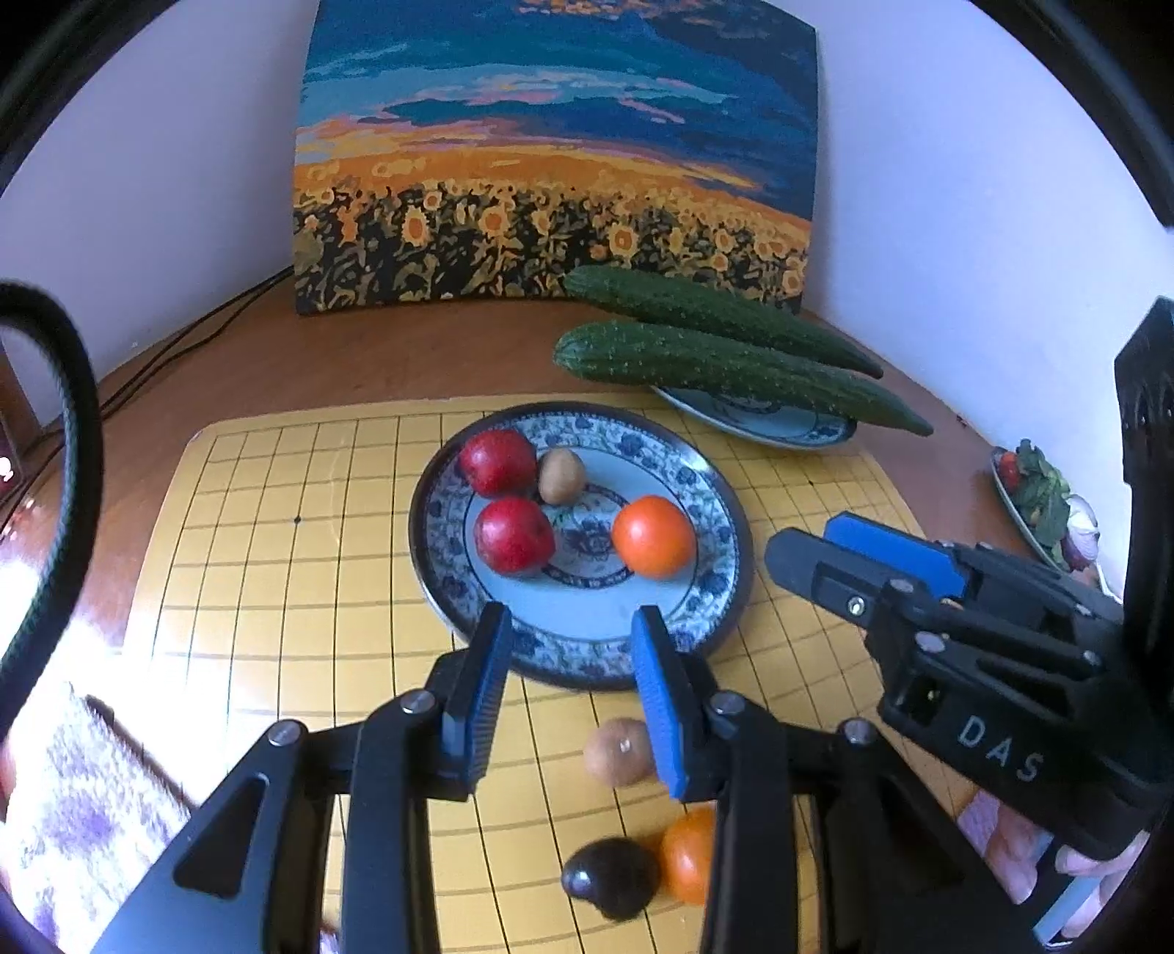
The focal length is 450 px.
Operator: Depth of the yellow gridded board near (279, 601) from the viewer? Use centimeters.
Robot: 15.5 cm.
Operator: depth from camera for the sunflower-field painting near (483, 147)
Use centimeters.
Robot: 26.7 cm.
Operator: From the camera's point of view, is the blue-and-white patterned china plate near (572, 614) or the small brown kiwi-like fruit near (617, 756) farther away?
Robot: The blue-and-white patterned china plate.
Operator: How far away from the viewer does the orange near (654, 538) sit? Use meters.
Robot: 0.168 m.
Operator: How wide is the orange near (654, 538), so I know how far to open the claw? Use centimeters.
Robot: 3.0 cm.
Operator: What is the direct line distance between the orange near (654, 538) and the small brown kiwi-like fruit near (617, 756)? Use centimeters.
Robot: 8.1 cm.
